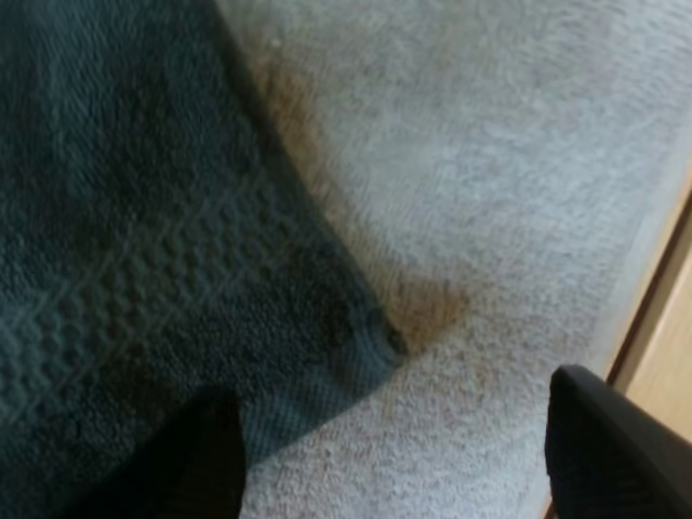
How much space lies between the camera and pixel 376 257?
160 mm

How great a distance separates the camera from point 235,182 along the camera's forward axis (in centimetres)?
15.3

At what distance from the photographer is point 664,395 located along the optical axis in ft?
0.58

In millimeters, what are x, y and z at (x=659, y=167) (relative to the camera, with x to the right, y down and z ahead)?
(73, -25, 162)

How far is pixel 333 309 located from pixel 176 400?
0.144ft

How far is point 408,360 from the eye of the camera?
16.5cm

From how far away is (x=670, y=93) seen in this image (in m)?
0.16

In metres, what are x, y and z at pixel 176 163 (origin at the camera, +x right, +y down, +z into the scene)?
(-0.042, -0.025, 0.152)

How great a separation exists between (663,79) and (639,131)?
13 mm

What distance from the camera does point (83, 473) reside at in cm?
16.2

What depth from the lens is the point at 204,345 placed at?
0.16 meters

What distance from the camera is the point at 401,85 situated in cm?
15.2

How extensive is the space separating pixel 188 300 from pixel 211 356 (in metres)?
0.01

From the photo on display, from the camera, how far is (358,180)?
0.511 ft

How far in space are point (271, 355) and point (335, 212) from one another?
3.8cm

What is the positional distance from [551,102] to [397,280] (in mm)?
55

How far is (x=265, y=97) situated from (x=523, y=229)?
68 millimetres

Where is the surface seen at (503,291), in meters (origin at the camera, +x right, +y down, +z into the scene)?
(0.036, 0.005, 0.163)
